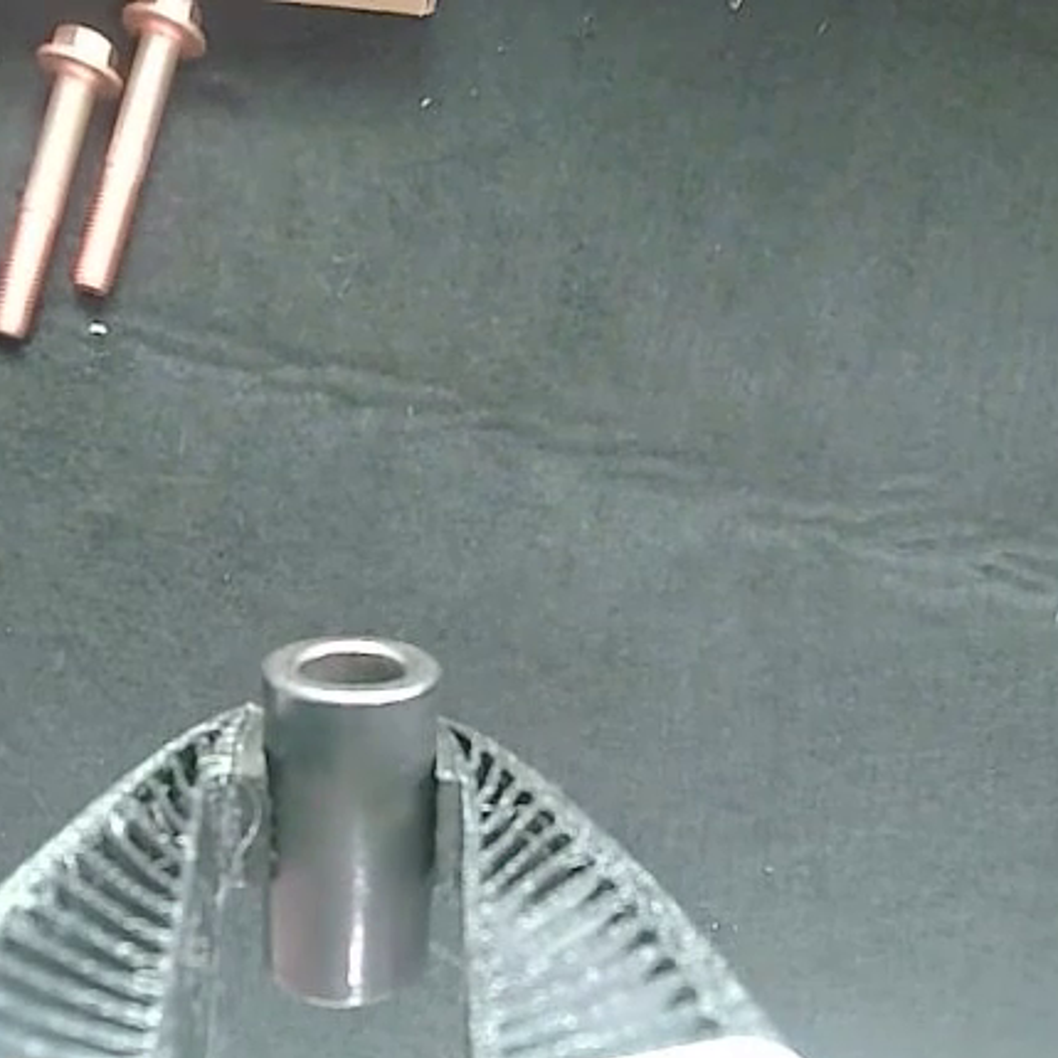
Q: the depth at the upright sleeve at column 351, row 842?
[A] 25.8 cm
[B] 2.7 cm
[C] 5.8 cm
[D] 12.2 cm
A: [D] 12.2 cm
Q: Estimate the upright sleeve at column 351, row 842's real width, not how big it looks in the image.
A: 1.9 cm
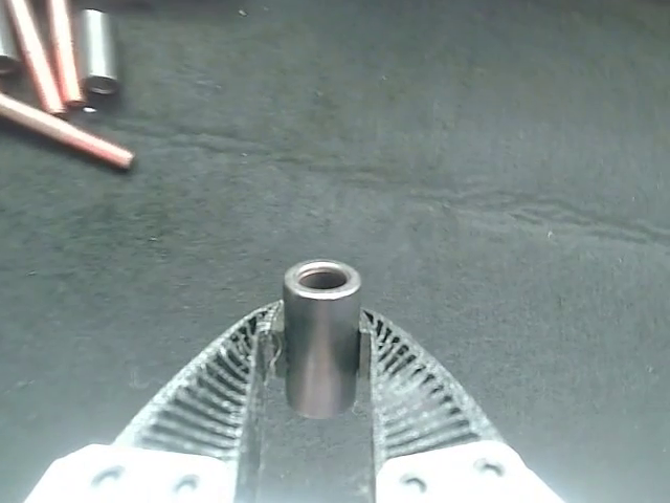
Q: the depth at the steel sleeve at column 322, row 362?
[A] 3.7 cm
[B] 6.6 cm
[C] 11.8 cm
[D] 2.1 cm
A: [C] 11.8 cm
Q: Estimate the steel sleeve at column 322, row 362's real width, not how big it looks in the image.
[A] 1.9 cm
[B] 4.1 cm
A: [A] 1.9 cm
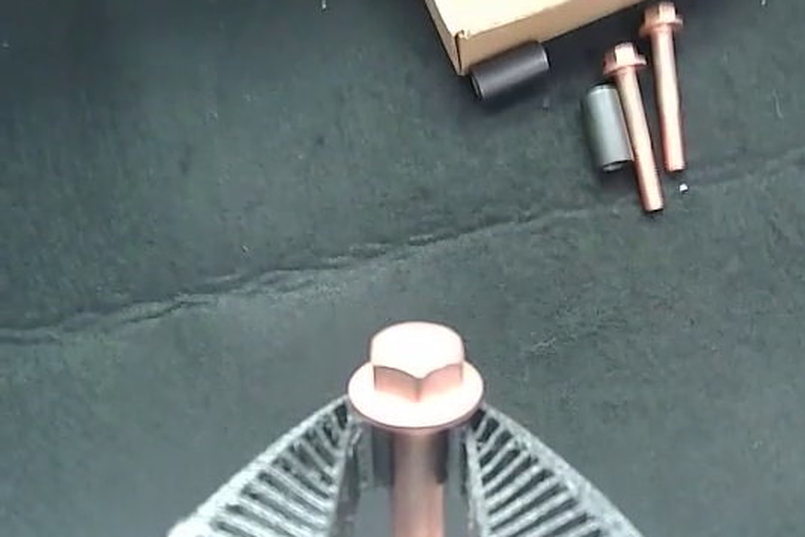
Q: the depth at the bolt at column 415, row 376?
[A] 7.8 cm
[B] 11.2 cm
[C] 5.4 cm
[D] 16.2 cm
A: [B] 11.2 cm
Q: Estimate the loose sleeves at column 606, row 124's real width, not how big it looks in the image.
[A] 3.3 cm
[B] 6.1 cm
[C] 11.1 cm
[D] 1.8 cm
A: [D] 1.8 cm
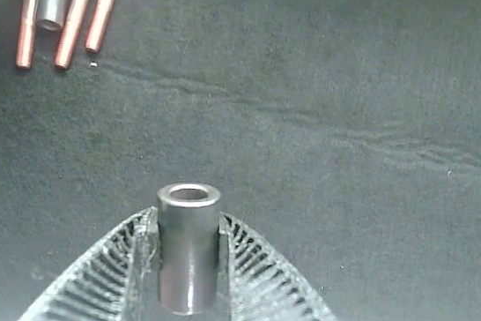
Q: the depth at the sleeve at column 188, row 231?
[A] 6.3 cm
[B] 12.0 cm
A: [B] 12.0 cm
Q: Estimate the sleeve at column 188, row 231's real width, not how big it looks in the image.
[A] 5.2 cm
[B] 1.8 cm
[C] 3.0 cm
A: [B] 1.8 cm
